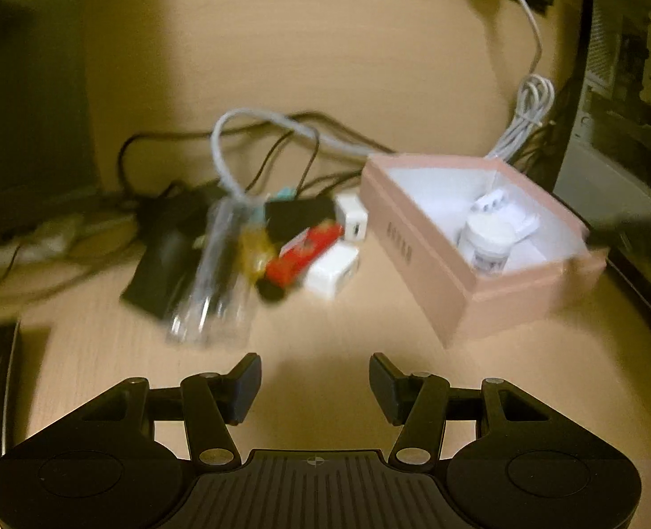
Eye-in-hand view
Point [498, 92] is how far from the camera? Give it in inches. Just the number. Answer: 14.7
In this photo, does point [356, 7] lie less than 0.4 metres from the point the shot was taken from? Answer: Yes
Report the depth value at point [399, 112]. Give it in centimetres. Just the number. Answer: 36.9
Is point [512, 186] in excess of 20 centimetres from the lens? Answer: Yes
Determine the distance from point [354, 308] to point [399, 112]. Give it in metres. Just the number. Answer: 0.254
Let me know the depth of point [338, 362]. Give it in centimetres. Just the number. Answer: 21.8
